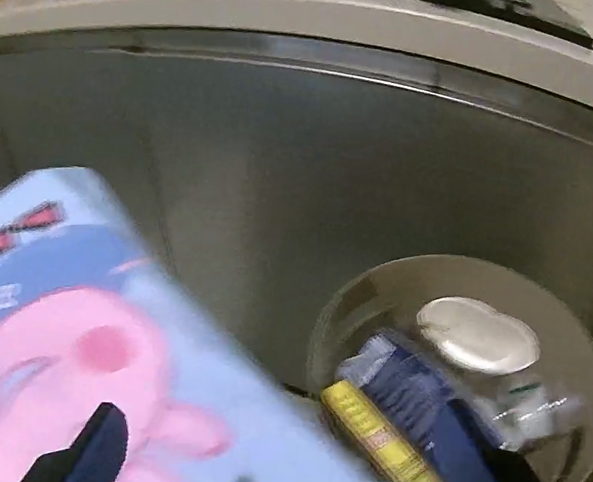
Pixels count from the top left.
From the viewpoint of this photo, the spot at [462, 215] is 48.9 cm away.
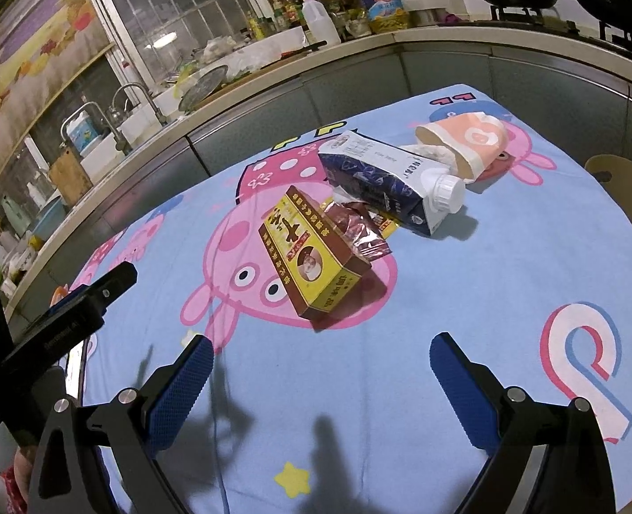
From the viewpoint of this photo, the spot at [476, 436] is 6.1 cm away.
